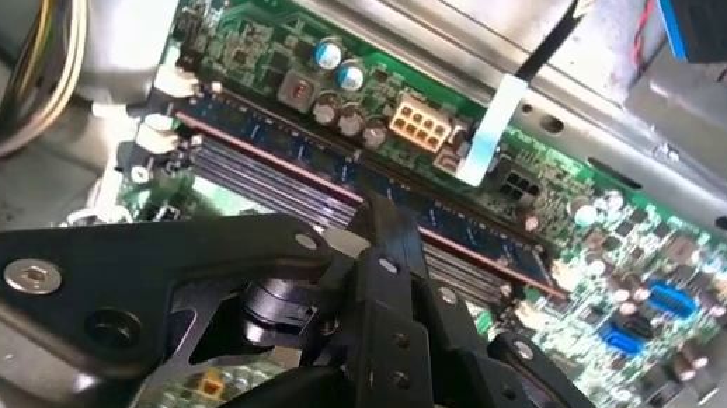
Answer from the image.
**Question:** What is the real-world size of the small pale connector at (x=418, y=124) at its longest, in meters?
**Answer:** 0.019 m

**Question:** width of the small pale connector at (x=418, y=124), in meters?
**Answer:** 0.013 m

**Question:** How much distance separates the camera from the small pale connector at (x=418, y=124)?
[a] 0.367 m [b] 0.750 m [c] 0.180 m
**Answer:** c

